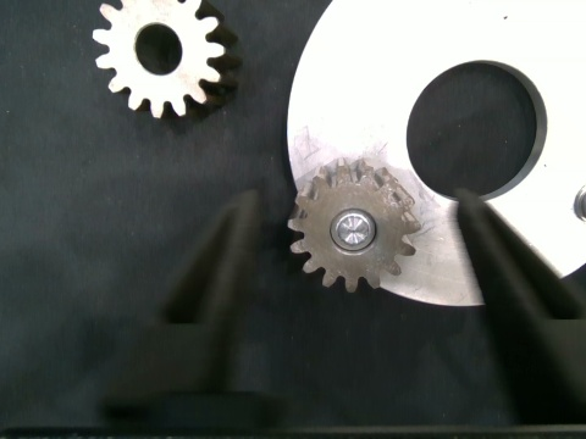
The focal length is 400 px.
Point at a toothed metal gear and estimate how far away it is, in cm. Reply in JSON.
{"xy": [352, 228], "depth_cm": 12.4}
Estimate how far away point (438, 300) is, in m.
0.16
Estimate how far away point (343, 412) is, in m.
0.18
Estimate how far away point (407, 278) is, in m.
0.16
